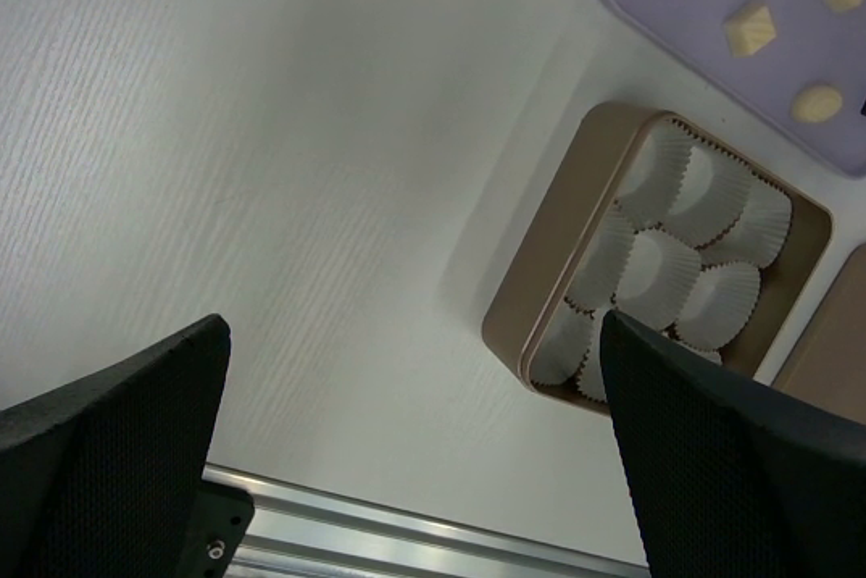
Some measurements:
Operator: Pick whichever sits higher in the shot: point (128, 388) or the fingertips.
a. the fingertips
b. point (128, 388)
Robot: a
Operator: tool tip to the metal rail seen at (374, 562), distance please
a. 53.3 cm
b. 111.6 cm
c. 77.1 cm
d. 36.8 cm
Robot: d
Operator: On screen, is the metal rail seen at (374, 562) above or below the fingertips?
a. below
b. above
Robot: a
